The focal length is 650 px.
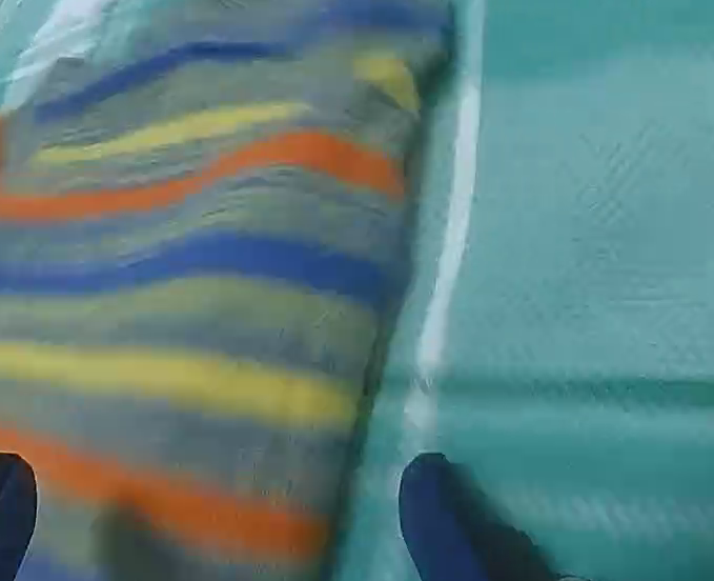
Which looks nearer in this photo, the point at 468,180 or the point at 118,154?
the point at 468,180

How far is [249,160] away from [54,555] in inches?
4.03

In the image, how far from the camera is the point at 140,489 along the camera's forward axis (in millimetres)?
122

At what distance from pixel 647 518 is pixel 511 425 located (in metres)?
0.028

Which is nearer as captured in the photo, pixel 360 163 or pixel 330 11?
pixel 360 163

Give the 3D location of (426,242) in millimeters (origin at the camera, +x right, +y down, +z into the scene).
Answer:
(14, -9, 129)

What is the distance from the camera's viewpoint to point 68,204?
18.9 cm

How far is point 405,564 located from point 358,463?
0.022m

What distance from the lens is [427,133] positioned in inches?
5.59

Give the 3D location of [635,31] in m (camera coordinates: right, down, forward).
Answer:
(0.064, -0.055, 0.126)

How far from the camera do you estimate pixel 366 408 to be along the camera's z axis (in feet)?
0.398

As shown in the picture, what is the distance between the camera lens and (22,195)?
7.93 inches

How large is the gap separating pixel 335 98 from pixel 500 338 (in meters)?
0.071

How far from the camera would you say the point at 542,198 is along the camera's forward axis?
12.0cm

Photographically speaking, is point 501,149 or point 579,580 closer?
point 579,580

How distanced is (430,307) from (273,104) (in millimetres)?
71

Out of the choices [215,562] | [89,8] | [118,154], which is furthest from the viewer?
[89,8]

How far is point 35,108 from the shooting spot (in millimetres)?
227

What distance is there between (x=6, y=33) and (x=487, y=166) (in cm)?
35.1

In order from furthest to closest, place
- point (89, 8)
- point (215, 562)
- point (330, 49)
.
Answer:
1. point (89, 8)
2. point (330, 49)
3. point (215, 562)

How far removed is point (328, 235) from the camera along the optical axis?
0.132m

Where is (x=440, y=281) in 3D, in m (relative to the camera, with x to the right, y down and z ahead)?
(0.016, -0.002, 0.123)

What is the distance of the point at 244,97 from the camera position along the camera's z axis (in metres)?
0.168
